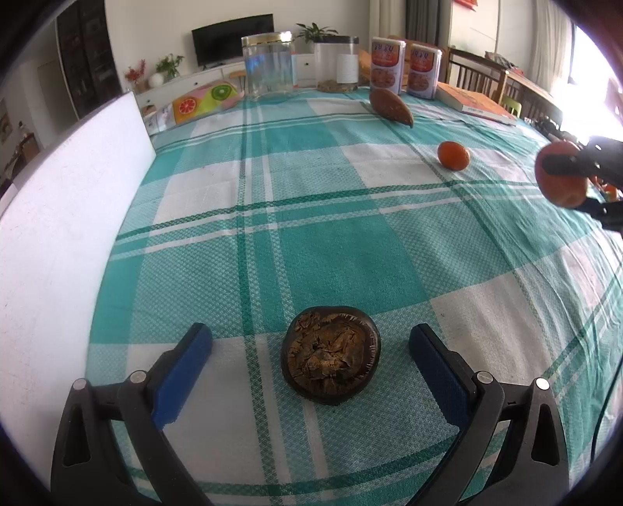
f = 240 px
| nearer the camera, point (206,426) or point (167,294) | Point (206,426) |
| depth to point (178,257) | 14.5 cm |
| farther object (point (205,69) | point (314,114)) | Point (205,69) |
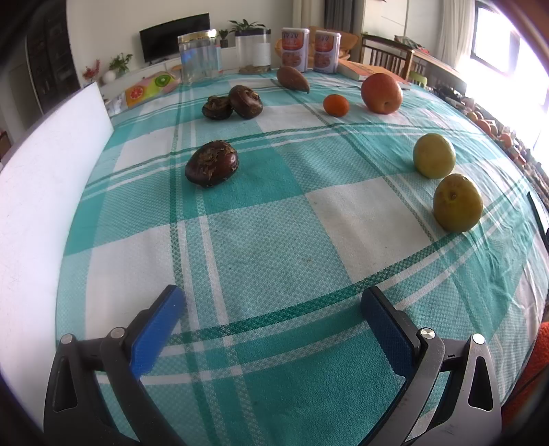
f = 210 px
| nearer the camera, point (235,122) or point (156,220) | Point (156,220) |
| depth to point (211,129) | 22.2 cm |
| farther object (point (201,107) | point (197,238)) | Point (201,107) |
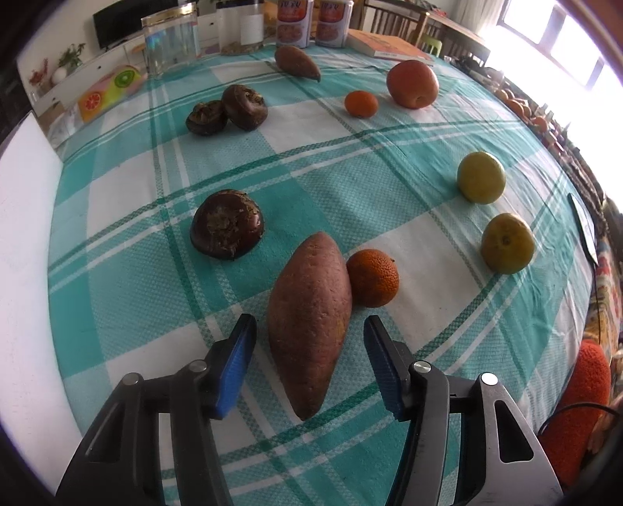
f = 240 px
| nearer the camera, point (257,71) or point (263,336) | Point (263,336) |
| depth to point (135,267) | 13.0 cm |
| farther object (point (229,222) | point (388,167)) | Point (388,167) |
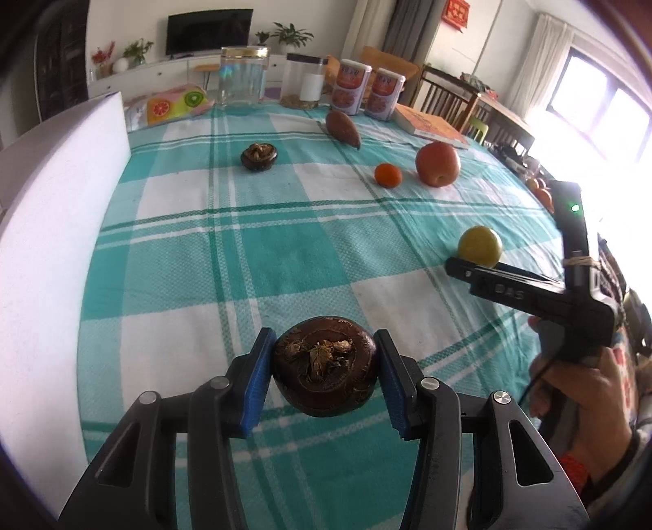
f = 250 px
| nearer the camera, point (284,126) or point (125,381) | Point (125,381) |
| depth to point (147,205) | 19.9 cm |
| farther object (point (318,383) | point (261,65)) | Point (261,65) |
